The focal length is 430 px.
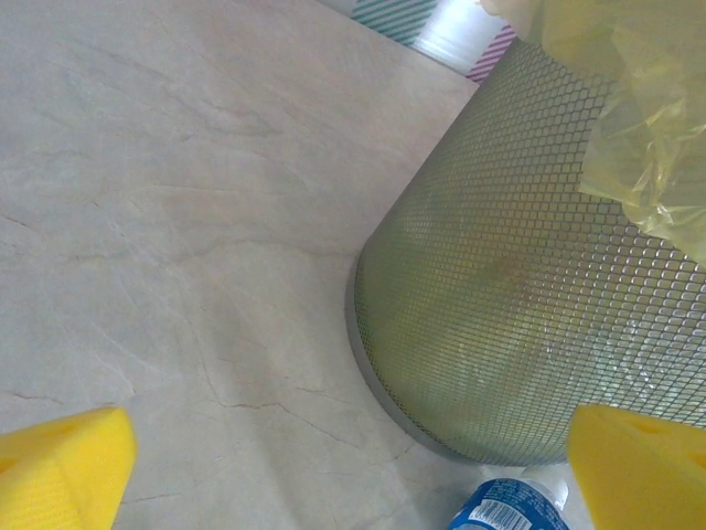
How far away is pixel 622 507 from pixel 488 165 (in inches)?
5.66

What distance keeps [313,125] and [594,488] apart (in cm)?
37.3

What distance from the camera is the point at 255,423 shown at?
0.256 meters

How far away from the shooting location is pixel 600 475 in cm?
8.3

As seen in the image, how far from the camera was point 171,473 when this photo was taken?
226 millimetres

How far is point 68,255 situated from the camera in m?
0.258

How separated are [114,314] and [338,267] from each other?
6.21 inches

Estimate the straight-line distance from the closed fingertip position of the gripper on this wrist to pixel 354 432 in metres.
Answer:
0.200

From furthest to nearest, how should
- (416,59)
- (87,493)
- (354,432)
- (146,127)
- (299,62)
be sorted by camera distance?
(416,59), (299,62), (146,127), (354,432), (87,493)

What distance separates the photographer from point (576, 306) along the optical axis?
0.533 feet

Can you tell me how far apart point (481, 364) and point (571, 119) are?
121 millimetres

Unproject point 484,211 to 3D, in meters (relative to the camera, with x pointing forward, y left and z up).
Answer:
(0.191, -0.061, 0.024)

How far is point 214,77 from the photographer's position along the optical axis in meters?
0.380

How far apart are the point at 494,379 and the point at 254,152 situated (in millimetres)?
255

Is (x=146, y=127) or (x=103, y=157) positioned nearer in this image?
(x=103, y=157)

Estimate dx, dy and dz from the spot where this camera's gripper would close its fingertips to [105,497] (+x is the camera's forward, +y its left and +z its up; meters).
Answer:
(-0.009, 0.048, -0.010)

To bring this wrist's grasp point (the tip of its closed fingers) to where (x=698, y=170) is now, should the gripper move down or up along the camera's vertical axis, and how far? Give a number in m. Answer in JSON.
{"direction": "up", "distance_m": 0.058}

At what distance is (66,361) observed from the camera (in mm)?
231

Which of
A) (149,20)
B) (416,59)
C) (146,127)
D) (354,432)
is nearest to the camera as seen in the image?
(354,432)

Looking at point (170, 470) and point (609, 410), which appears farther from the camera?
point (170, 470)

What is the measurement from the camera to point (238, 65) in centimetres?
40.0

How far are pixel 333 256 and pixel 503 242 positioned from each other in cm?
17.7

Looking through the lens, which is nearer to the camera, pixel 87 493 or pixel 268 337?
pixel 87 493

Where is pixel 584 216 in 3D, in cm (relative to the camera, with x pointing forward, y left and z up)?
(14.9, -8.2, 1.7)

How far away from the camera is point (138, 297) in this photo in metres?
0.263

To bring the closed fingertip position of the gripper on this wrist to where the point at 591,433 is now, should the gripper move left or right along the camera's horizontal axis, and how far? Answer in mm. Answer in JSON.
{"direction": "right", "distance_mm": 48}

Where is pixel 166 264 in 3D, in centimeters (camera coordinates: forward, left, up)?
(28.1, 11.7, 0.1)
